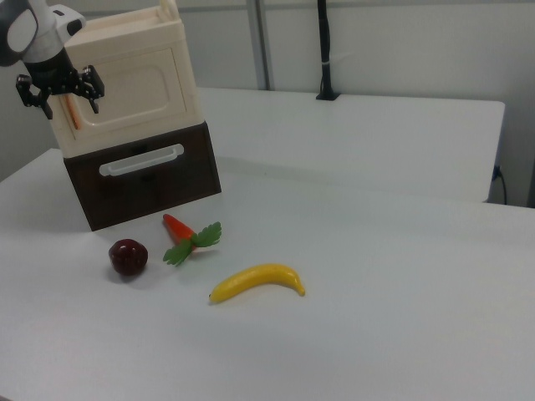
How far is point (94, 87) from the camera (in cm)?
96.8
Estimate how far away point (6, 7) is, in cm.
72.8
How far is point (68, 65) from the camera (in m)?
0.92
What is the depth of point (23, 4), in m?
0.75
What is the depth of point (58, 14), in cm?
87.5
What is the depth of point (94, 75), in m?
0.97
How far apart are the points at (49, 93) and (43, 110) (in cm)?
5.8
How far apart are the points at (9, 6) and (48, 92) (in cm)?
23.5
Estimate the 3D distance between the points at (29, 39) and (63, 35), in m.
0.11
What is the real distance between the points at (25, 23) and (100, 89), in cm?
23.4
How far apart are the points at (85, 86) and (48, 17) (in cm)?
17.5
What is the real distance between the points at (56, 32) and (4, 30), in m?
0.14
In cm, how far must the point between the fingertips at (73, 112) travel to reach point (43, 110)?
5.5
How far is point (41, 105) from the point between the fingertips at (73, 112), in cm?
6.3
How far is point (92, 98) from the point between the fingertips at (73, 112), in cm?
6.7
